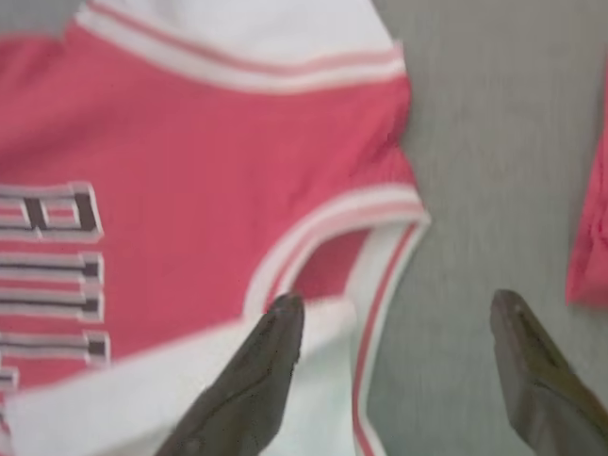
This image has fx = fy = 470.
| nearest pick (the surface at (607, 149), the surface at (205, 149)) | The surface at (607, 149) |
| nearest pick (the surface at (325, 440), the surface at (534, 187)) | The surface at (325, 440) |
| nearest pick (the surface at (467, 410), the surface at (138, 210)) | The surface at (467, 410) |
